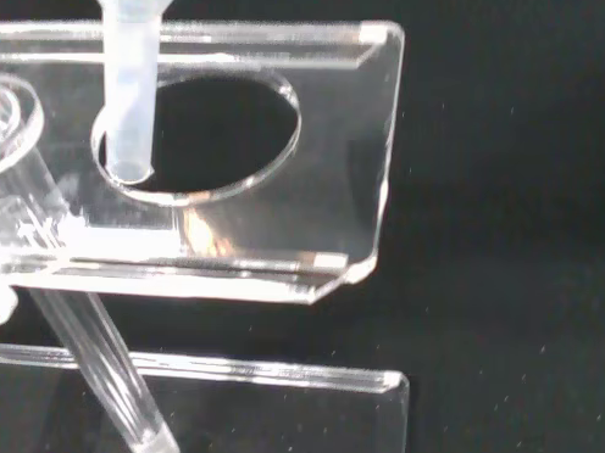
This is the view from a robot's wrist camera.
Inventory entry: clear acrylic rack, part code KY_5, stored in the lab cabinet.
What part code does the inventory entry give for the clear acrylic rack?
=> The part code given for the rack is KY_5.
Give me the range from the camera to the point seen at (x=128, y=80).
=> about 166 mm
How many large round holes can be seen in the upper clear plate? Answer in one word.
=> One
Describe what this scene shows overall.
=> Several clear plastic pieces sit against a dark, speckled background. A clear plate has a large round opening, with a translucent whitish tube reaching down into view at that opening. A clear tube slants across the left side, and the edge of another clear panel shows near the bottom.
